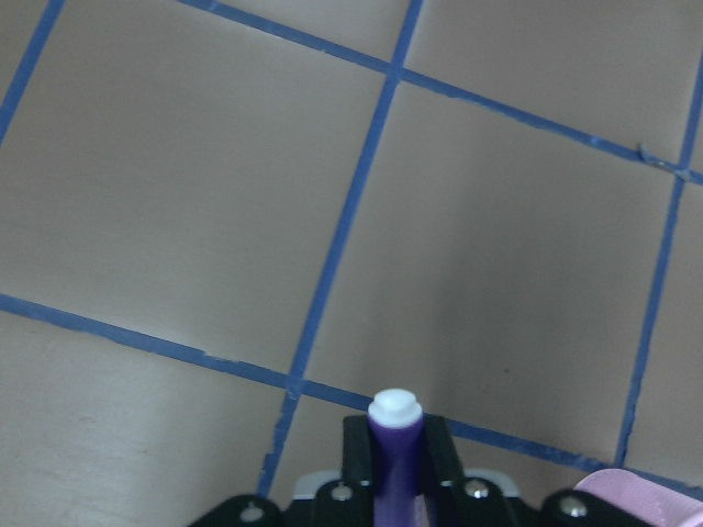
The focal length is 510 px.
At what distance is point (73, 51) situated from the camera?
1.156 ft

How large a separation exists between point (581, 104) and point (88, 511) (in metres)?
0.450

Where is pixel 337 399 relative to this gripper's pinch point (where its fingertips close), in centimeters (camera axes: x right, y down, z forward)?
(-2.4, 3.3, 17.9)

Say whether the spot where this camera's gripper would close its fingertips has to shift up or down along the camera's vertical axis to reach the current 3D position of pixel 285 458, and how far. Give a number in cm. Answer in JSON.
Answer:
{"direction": "down", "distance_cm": 6.9}

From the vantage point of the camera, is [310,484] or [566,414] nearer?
[310,484]

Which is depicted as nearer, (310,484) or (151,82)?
(310,484)

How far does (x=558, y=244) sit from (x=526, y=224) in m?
0.028

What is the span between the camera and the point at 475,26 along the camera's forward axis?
399 mm

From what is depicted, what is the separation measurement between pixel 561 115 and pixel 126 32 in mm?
329

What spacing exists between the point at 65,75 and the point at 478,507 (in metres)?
0.378

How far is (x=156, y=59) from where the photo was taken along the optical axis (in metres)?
0.359

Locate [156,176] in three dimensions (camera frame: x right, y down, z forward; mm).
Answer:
(-136, -59, 347)

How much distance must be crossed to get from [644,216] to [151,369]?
14.82 inches

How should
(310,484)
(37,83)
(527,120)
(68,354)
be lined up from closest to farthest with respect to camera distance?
(310,484)
(68,354)
(37,83)
(527,120)

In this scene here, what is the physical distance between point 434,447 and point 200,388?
230 mm

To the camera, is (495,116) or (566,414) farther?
(495,116)

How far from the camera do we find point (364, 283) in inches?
13.98

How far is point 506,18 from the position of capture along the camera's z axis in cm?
40.4

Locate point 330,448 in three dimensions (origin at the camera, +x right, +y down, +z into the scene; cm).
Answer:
(-1.7, 12.3, 33.5)

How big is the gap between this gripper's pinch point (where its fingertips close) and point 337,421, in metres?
0.185

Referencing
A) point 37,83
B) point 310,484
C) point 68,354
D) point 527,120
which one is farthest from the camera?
point 527,120

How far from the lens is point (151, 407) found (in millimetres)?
324

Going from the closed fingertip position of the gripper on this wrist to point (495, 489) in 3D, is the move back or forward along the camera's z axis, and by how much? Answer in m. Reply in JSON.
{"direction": "back", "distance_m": 0.047}

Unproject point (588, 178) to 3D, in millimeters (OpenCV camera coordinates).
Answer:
(179, -65, 392)

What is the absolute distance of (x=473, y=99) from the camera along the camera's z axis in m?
0.388

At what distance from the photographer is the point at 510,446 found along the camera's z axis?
0.351 metres

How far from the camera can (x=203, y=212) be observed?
0.348 metres
